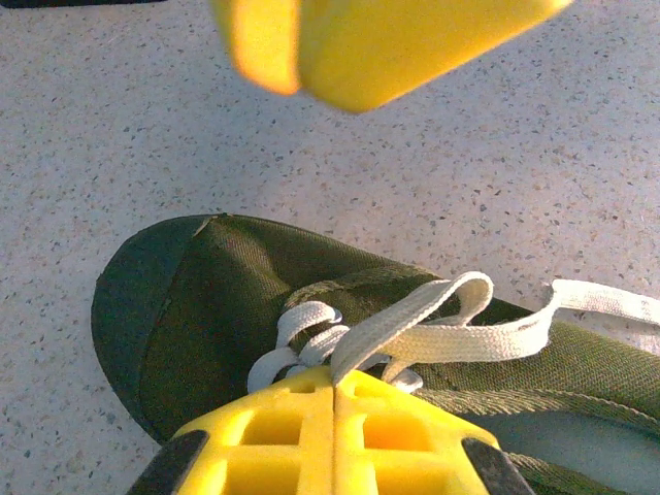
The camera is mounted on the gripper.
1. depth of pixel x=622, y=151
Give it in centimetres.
About 20.6 centimetres from the camera.
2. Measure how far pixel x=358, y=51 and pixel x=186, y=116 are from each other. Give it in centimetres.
~22.1 centimetres
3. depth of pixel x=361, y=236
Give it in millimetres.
That's 203 millimetres.
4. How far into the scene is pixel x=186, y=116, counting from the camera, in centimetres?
It's 25.3 centimetres away.
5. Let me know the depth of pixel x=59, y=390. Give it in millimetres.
Its depth is about 188 millimetres.
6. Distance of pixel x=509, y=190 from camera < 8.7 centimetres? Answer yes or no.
No
